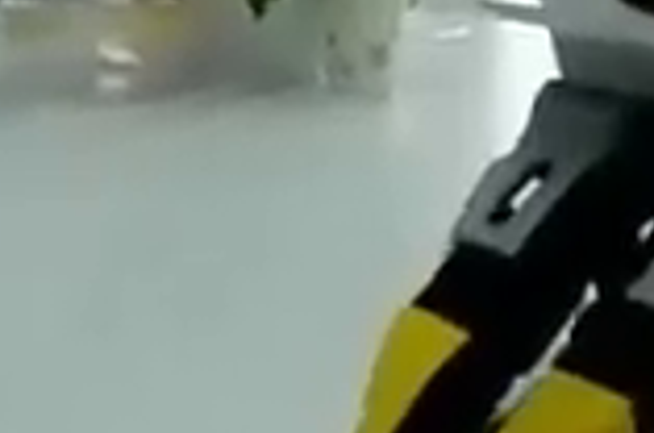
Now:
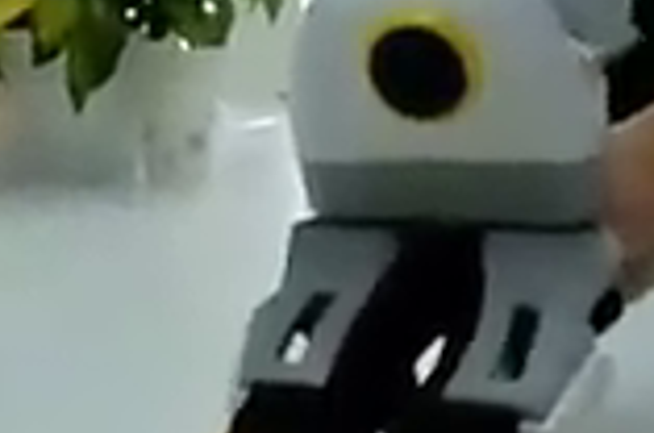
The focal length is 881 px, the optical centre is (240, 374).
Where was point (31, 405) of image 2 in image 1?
[180, 310]
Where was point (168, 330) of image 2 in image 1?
[325, 244]
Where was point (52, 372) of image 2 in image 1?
[205, 278]
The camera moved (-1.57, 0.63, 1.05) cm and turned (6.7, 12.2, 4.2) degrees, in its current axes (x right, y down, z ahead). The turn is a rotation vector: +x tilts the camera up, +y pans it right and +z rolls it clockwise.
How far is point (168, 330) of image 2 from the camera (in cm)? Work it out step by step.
Same point in image 1: (325, 244)
Lens distortion: small
Without the rotation = (325, 244) rotated by (-6.7, -12.2, -4.2) degrees = (131, 349)
Disparity in x = 131 - 168 = -37 px
Pixels from centre = 131 - 240 = -109 px
Depth = (focal length · move right - pixels from centre · move ahead) / disparity = (881 · (-1.57) - (-109) · 1.05) / (-37) = (-1383.17 - (-114.45)) / (-37) = -1268.72 / (-37) = 34.3 cm
